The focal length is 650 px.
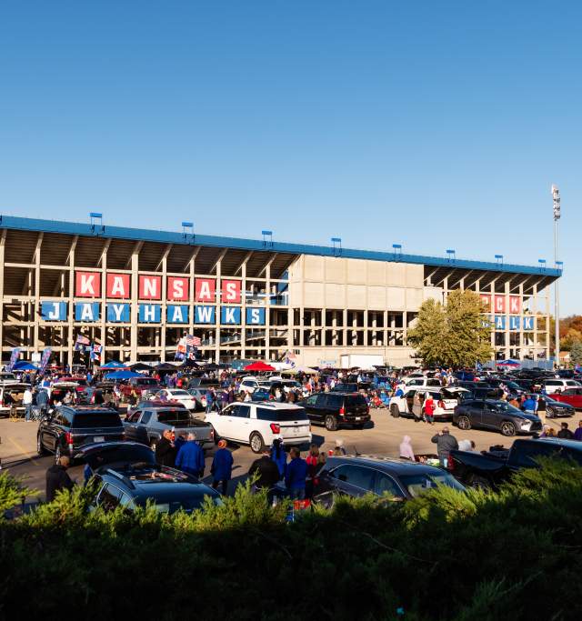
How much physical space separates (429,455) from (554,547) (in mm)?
12258

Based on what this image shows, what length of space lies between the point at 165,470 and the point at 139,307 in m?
62.3

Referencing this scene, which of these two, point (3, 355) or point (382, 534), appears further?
point (3, 355)

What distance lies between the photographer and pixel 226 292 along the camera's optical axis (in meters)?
79.3

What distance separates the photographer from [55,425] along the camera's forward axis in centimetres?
1973

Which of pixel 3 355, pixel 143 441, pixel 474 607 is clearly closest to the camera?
pixel 474 607

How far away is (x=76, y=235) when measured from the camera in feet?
219

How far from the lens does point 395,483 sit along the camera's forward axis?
35.7ft

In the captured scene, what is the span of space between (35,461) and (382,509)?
625 inches

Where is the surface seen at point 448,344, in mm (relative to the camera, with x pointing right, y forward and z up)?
(16071, 66438, -3427)

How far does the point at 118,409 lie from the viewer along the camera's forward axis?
3584cm

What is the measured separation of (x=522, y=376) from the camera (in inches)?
2397

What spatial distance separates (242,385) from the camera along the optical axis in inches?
1590

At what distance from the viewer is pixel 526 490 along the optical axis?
8227 millimetres

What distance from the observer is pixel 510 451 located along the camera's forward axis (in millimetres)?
14688

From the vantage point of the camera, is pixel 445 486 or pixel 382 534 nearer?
pixel 382 534

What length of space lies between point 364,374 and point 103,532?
195ft

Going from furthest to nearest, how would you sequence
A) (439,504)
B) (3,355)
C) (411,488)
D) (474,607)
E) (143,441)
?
(3,355)
(143,441)
(411,488)
(439,504)
(474,607)

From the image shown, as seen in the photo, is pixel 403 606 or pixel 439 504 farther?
pixel 439 504

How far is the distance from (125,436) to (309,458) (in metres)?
9.37

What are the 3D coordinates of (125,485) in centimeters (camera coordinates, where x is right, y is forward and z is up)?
(-249, 980, -264)

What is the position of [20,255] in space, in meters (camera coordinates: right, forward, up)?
(-28.41, 68.50, 5.73)

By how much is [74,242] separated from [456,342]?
133 feet
